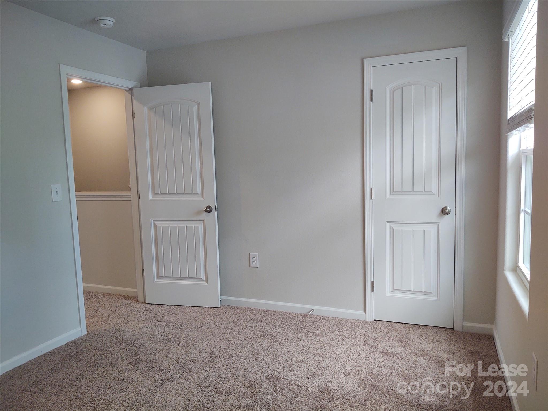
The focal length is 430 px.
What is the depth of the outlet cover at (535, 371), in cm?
173.2
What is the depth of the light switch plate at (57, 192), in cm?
318.1
